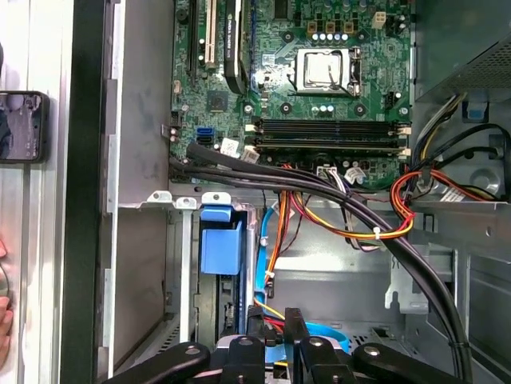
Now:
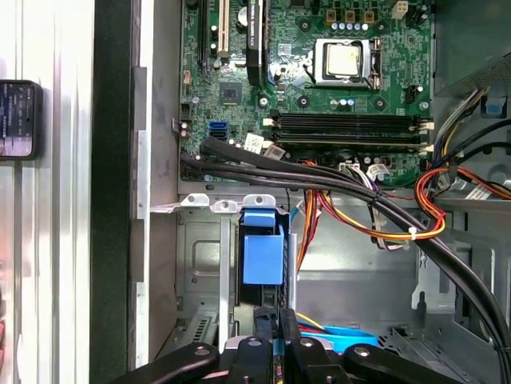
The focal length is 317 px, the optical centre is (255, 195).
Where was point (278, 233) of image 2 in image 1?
[236, 228]
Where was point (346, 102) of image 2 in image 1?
[326, 109]
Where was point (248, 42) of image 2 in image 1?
[225, 54]
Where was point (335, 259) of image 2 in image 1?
[318, 260]
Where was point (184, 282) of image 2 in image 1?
[173, 278]
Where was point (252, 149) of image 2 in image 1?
[228, 152]
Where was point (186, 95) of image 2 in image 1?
[176, 103]
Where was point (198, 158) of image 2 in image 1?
[185, 161]
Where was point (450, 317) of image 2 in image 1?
[425, 317]
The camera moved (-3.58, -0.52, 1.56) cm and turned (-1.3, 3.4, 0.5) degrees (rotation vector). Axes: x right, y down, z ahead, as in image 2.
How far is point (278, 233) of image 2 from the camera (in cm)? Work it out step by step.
Same point in image 1: (236, 228)
Lens distortion: small
Without the rotation = (236, 228) rotated by (1.3, -3.4, -0.5) degrees = (217, 221)
Shift in x = 217 − 278 = -61 px
Pixels from centre = 217 − 255 = -38 px
Depth = (focal length × move right − pixels from centre × move ahead) ÷ shift = (317 × (-3.58) − (-38) × 1.56) ÷ (-61) = (-1134.86 − (-59.28)) ÷ (-61) = -1075.58 ÷ (-61) = 17.6 cm
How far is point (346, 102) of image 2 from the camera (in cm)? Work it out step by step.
Same point in image 1: (326, 109)
Lens distortion: small
Without the rotation = (326, 109) rotated by (1.3, -3.4, -0.5) degrees = (306, 102)
Shift in x = 306 − 346 = -40 px
Pixels from centre = 306 − 255 = 51 px
Depth = (focal length × move right − pixels from centre × move ahead) ÷ shift = (317 × (-3.58) − 51 × 1.56) ÷ (-40) = (-1134.86 − 79.56) ÷ (-40) = -1214.42 ÷ (-40) = 30.4 cm
